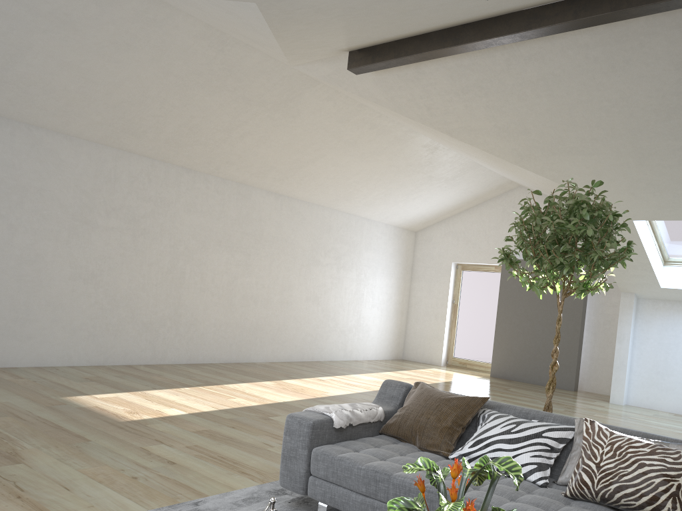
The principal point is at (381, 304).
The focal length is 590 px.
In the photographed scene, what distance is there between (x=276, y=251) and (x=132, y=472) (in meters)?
6.45

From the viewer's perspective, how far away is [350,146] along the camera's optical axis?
8.59 m

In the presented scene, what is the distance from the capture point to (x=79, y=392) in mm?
5764

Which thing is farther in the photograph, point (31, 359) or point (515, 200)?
point (515, 200)

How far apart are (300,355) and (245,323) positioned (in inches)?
54.9

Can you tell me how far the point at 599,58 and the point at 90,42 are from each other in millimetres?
4710

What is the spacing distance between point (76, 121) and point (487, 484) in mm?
6431

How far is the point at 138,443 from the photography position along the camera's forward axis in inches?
165

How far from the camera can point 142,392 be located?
6.06 meters

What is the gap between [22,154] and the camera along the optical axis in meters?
6.66

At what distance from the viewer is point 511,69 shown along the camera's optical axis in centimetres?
552

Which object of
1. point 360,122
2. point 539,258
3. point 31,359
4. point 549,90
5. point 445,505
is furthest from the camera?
point 360,122

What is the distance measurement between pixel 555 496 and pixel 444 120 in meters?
4.91

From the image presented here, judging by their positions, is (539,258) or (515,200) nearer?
(539,258)

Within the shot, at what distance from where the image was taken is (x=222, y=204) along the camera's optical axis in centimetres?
882

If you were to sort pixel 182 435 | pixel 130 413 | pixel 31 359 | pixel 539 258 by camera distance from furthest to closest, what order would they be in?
1. pixel 31 359
2. pixel 130 413
3. pixel 182 435
4. pixel 539 258

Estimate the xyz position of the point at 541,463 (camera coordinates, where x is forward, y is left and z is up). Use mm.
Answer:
(2789, -751, -751)

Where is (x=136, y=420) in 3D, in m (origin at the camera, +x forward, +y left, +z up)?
(4.88, 2.02, -0.96)

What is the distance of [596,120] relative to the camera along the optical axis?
5783 mm

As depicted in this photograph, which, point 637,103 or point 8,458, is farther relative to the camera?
point 637,103

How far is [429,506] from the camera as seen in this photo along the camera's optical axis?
8.39 feet

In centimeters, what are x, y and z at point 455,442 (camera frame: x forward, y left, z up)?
(318, -39, -74)

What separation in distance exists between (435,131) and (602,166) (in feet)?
6.32
